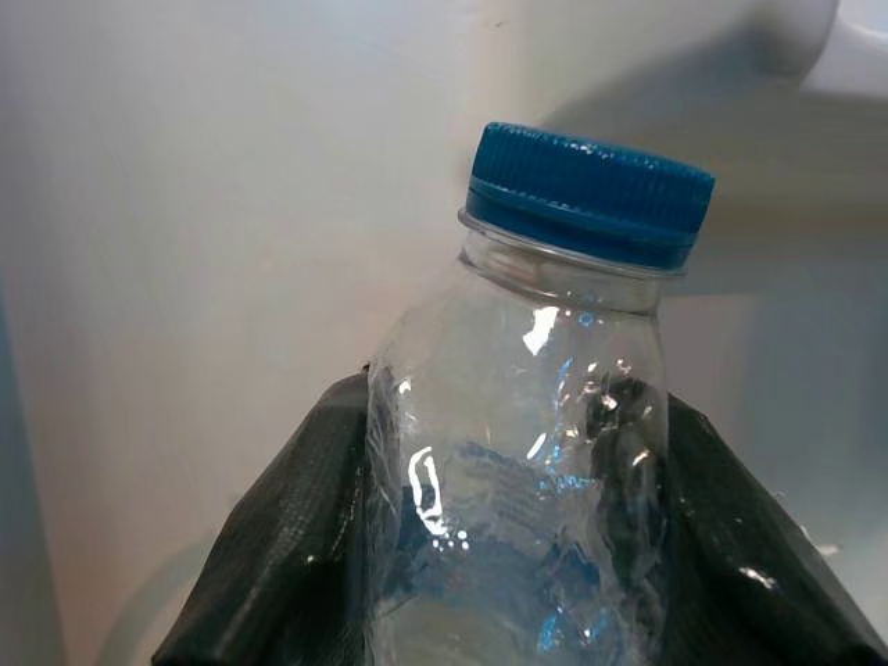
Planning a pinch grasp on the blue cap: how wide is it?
About 1.2 cm, judging by the image.
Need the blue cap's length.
Maybe 2.9 cm.
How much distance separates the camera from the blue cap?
That's 6.6 cm.
